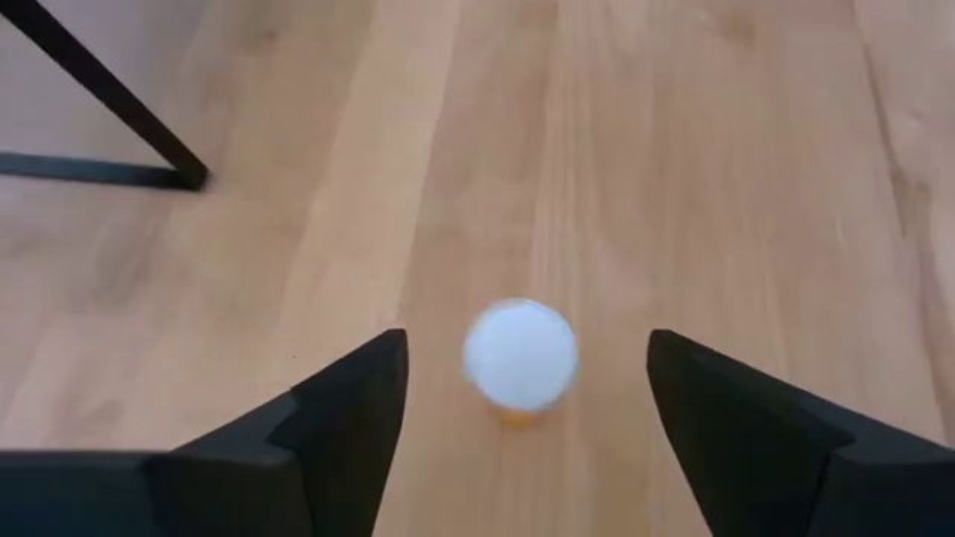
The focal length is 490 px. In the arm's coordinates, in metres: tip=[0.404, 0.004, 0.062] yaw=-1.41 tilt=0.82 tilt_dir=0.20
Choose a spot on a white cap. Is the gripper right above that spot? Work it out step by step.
White cap: at (520, 354)
Going straight down, the gripper lands at: (525, 358)
Offset right in the image ≈ -0.001 m
Offset up in the image ≈ 0.001 m
Image right, in the arm's axes = (cos(yaw), sin(yaw)) = (cos(-1.41), sin(-1.41)) = (0.160, -0.987)
Image up, in the arm's axes = (-sin(yaw), cos(yaw)) = (0.987, 0.160)
Move = offset right × image right + offset up × image up = -0.001 × (0.160, -0.987) + 0.001 × (0.987, 0.160) = (0.001, 0.001) m
Target = tip + move = (0.404, 0.004) + (0.001, 0.001) = (0.405, 0.005) m
Distance to move = √(0.001² + 0.001²) = 0.001 m
Lined up (within 0.02 m)? 0.001 < 0.02, so yes
